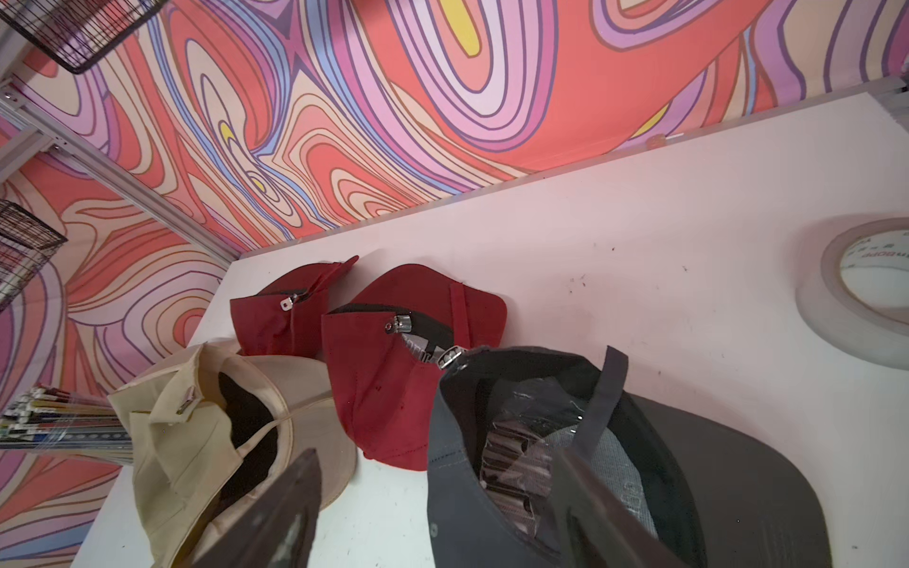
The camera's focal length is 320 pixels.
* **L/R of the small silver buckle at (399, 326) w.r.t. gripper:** left
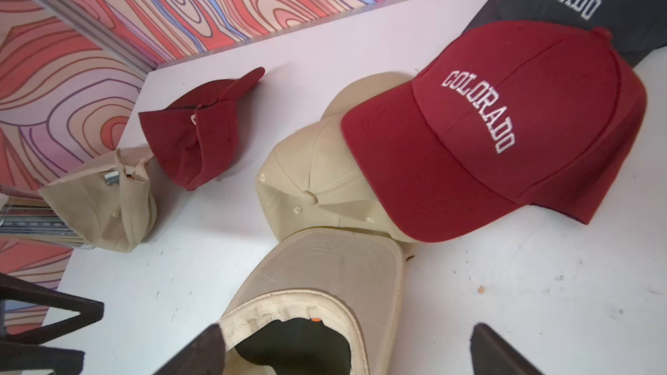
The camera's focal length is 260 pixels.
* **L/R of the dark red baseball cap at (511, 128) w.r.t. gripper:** right
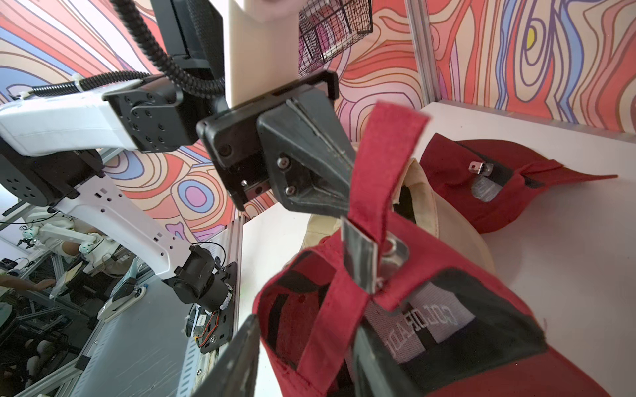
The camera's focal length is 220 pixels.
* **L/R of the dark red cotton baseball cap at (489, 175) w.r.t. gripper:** right
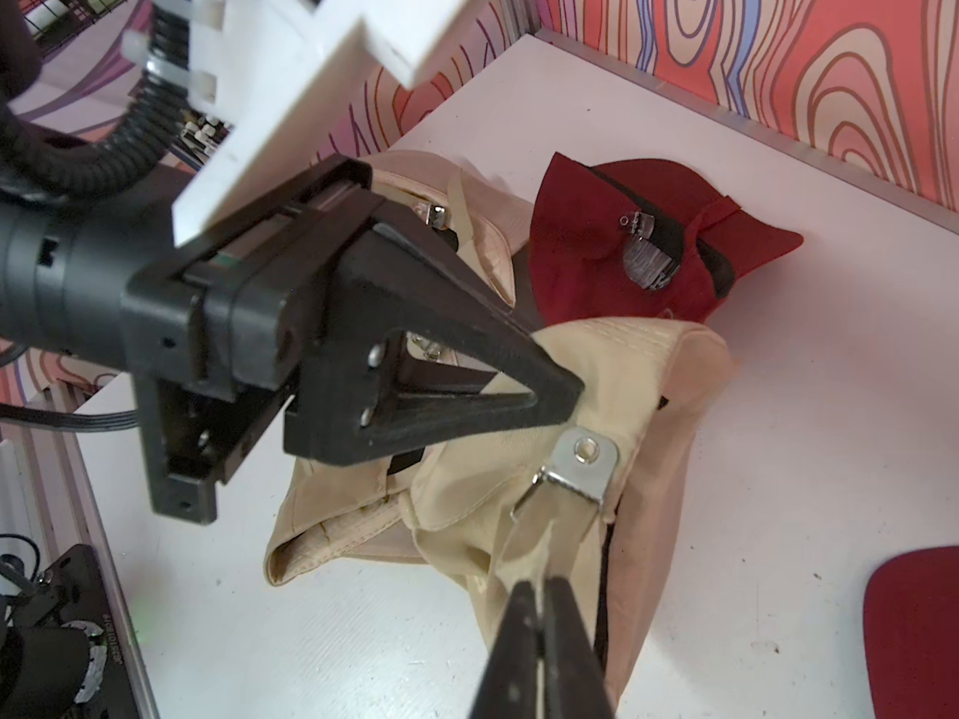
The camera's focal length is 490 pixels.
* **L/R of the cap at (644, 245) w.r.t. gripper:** right
